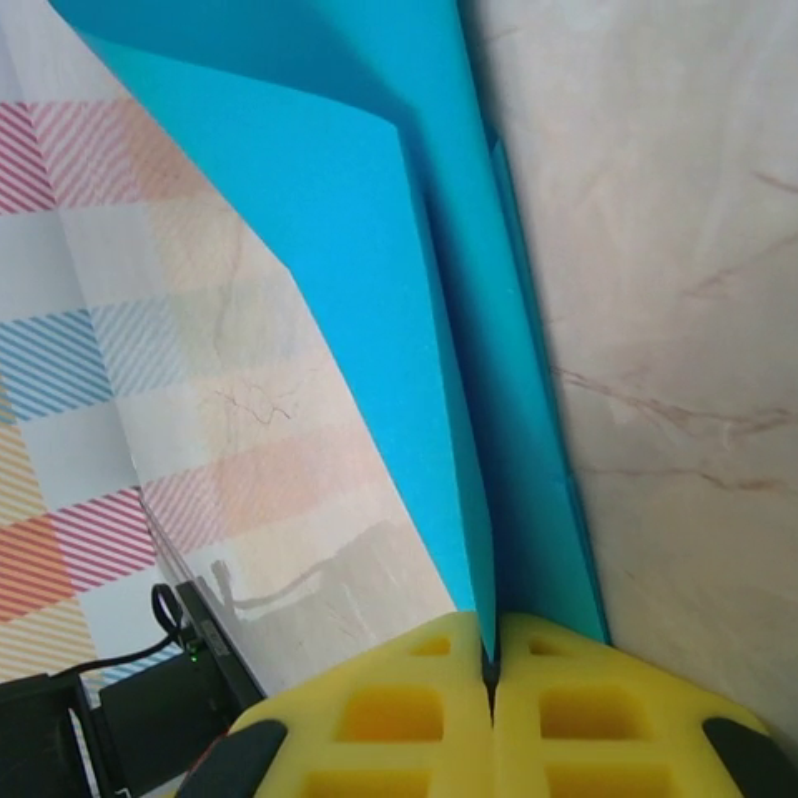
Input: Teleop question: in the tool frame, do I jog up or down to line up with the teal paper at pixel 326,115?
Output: You'd move up.
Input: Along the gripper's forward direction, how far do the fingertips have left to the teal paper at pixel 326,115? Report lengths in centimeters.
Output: Still 2.2cm.
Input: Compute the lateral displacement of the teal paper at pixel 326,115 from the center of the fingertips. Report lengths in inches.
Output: About 0.8in left.
